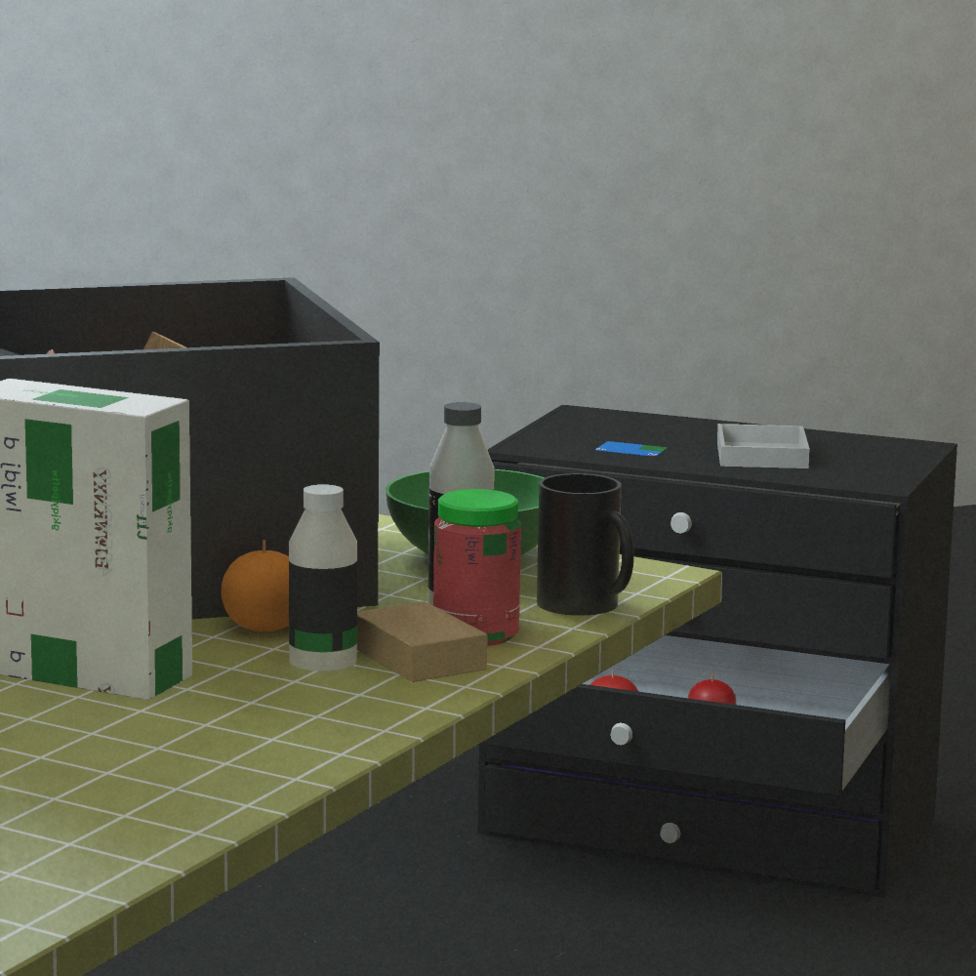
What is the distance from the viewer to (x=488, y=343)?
5027 millimetres

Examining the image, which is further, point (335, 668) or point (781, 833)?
point (781, 833)

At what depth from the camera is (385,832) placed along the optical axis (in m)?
3.776

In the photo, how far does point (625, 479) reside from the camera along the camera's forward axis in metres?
3.562

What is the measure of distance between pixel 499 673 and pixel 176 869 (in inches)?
17.30

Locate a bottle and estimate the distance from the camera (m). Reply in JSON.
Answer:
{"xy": [322, 585], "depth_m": 2.038}

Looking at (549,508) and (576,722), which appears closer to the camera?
(549,508)

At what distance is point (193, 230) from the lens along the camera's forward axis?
4.741 m

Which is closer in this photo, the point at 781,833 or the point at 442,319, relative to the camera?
the point at 781,833

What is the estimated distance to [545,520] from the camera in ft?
7.216

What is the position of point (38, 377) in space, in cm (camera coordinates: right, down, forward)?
(-34.7, -8.5, 209.2)

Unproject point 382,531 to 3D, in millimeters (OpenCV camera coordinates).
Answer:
(-95, 39, 2442)

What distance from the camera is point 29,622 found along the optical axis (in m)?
2.011

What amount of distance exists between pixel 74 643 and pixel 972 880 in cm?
194.4

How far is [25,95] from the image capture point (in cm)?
456.3

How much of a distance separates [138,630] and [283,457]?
0.249m

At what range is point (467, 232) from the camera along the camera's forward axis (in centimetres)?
495.7

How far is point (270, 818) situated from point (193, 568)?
44.3 cm

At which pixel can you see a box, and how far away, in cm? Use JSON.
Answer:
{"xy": [421, 641], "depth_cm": 203.5}
